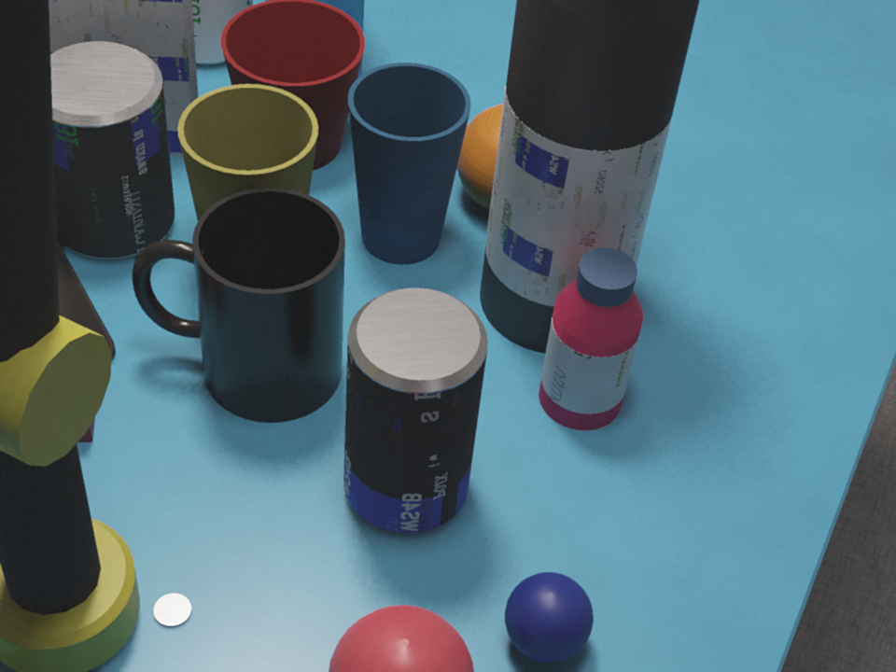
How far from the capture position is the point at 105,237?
2.770 feet

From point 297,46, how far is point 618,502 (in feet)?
1.220

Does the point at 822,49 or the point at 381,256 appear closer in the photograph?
the point at 381,256

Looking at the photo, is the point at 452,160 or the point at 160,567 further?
the point at 452,160

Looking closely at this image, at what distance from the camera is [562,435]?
31.42 inches

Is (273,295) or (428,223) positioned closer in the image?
(273,295)

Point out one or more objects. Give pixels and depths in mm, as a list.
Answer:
- ball (549, 617): 674 mm
- cup (406, 166): 808 mm

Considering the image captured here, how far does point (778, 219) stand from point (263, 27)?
352 mm

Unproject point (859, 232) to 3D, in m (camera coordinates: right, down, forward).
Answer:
(0.264, -0.066, 0.926)

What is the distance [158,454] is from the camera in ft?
2.526

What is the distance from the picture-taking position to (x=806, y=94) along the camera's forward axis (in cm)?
101.9

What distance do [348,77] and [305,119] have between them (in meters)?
0.089

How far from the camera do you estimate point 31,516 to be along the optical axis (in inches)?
23.82

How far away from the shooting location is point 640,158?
2.416ft

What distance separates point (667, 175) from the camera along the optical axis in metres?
0.950

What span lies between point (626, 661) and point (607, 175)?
24.3 cm

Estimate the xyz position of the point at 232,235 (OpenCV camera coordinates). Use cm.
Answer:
(-11.6, -5.4, 77.6)

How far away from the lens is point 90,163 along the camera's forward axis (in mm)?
802
